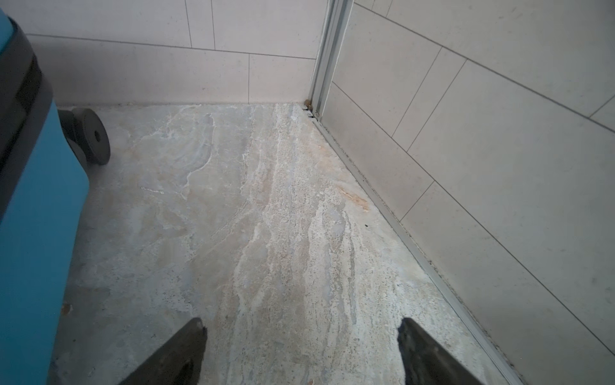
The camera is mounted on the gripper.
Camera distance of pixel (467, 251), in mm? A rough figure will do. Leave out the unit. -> 281
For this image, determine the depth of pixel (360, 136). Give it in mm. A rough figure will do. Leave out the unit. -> 422
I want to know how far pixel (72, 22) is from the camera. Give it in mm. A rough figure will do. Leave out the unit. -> 295
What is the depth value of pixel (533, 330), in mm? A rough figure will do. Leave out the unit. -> 228
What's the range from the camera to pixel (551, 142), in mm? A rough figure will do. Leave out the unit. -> 201
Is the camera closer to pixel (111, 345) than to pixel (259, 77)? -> yes
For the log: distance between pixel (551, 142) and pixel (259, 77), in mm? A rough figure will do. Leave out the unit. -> 434
